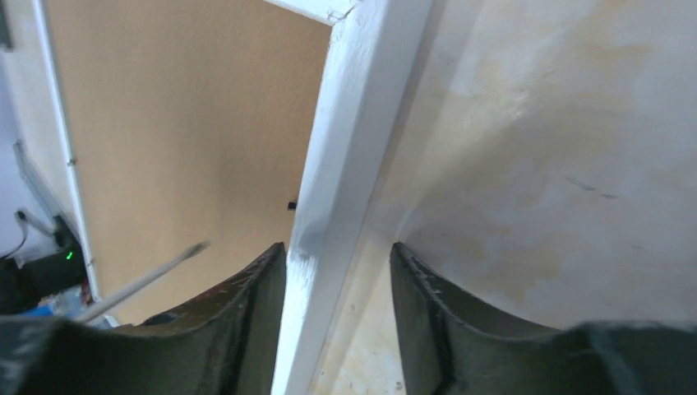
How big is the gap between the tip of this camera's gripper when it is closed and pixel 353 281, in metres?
0.04

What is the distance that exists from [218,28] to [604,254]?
7.84 inches

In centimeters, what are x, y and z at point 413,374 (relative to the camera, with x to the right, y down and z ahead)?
(1.8, 4.8, 9.7)

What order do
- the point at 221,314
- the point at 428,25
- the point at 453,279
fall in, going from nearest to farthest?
the point at 221,314, the point at 428,25, the point at 453,279

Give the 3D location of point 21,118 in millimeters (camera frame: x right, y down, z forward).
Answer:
(-538, -133, 578)

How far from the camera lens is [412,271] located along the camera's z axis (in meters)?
0.11

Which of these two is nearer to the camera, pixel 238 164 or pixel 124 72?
pixel 238 164

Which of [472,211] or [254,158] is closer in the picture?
[472,211]

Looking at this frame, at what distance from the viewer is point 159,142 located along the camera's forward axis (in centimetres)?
27.3

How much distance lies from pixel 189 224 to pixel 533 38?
25.9cm

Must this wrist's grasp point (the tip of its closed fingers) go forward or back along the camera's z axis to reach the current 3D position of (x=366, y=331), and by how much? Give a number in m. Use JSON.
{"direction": "forward", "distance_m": 0.033}

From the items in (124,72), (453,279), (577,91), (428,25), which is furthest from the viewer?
(124,72)

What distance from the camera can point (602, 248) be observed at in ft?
0.34

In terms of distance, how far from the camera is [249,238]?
226 mm

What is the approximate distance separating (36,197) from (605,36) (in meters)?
0.89

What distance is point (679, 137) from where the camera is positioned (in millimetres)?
87

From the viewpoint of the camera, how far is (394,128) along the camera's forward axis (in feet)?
0.45

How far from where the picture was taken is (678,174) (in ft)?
0.29

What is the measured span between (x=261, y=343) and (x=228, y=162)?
0.14 meters

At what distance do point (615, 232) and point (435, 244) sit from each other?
0.193 feet

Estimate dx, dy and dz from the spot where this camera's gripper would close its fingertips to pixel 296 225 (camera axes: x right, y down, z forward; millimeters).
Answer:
(-20, -9, 15)

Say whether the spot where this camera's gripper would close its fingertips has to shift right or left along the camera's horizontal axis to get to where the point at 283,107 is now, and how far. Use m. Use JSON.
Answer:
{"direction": "left", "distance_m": 0.028}

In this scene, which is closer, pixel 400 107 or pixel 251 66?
pixel 400 107

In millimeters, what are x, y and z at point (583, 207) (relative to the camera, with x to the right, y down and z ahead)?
(69, 2, 104)

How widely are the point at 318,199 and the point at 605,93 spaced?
0.10m

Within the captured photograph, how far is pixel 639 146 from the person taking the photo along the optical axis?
0.301 ft

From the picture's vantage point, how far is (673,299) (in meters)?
0.10
